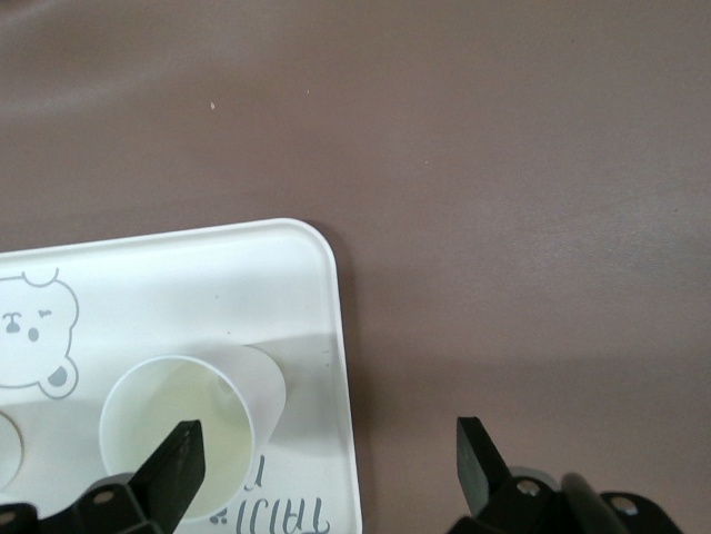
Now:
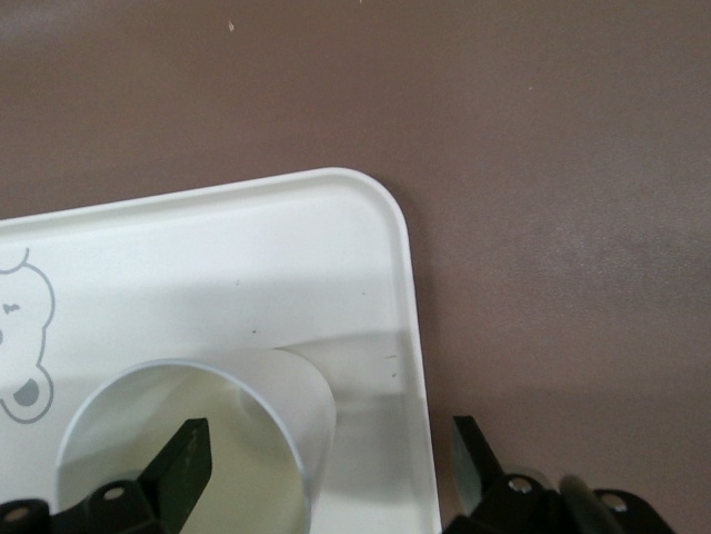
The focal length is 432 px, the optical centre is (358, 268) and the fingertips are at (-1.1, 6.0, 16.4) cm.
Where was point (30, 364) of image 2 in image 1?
[60, 355]
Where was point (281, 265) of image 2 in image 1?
[248, 285]
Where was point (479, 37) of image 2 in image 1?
[393, 123]
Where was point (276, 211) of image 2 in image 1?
[244, 247]
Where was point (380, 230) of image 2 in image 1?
[318, 263]
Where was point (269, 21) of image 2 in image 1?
[241, 103]
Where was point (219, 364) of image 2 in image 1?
[204, 358]
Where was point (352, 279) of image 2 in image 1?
[298, 297]
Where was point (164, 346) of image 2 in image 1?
[163, 342]
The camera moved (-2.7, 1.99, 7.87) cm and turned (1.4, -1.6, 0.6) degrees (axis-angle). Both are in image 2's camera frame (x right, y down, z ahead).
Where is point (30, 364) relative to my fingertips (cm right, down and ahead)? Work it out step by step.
In image 1: (60, 355)
Lens distortion: small
Without the rotation = (60, 355) rotated by (-1.4, 1.6, -0.6) degrees = (77, 367)
Shift in x = 77 − 30 = 47 px
Pixels from centre = 77 − 358 = -281 px
Depth = (focal length × move right − pixels from centre × move ahead) / shift = (432 × (-2.7) − (-281) × 7.87) / 47 = (-1166.4 − (-2211.47)) / 47 = 1045.07 / 47 = 22.2 cm
Right of the camera ≈ -17.1 cm
Down from the camera ≈ 5.0 cm
Offset = (right, down, depth) − fingertips = (-17.1, 5.0, 22.2) − (-1.1, 6.0, 16.4) = (-16.0, -1.0, 5.8) cm
Would closing now pinch that exact spot? no
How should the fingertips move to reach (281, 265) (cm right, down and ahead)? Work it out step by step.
In image 1: (248, 285)
Lens distortion: small
Without the rotation = (248, 285) rotated by (-1.4, 1.6, -0.6) degrees = (261, 297)
Shift in y = 297 − 265 = 32 px
Pixels from centre = 297 − 268 = 29 px
Depth = (focal length × move down − pixels from centre × move ahead) / shift = (432 × 1.99 − 29 × 7.87) / 32 = (859.68 − 228.23) / 32 = 631.45 / 32 = 19.7 cm
Right of the camera = (x − centre x) × depth / focal length = (281 − 358) × 19.7 / 432 = -3.5 cm
Down from the camera = (y − centre y) × depth / focal length = (265 − 268) × 19.7 / 432 = -0.1 cm
Offset = (right, down, depth) − fingertips = (-3.5, -0.1, 19.7) − (-1.1, 6.0, 16.4) = (-2.4, -6.1, 3.3) cm
Would closing now pinch that exact spot? no
